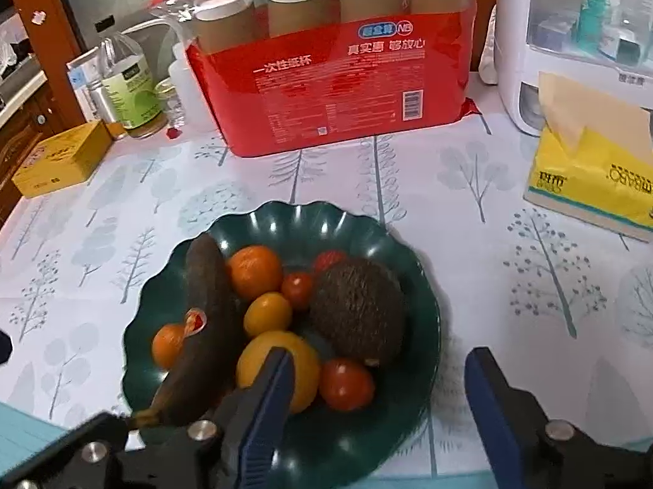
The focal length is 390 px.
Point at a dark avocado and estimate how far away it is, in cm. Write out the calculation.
Pixel: (359, 313)
Endpoints: (347, 357), (371, 259)
Size in pixels = sqrt((371 - 347)^2 + (357 - 259)^2) = 101 px
Physical size: about 6.2 cm
Distance from the camera = focal length * physical size / size in pixels = 390 * 6.2 / 101 = 23.9 cm
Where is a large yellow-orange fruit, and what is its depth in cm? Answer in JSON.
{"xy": [309, 370], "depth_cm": 21.9}
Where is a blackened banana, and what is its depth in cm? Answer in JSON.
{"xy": [204, 325], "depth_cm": 22.5}
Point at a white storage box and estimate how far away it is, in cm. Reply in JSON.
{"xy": [618, 16], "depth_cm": 31.0}
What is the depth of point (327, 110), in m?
0.377
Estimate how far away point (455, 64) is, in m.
0.358
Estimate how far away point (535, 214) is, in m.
0.335
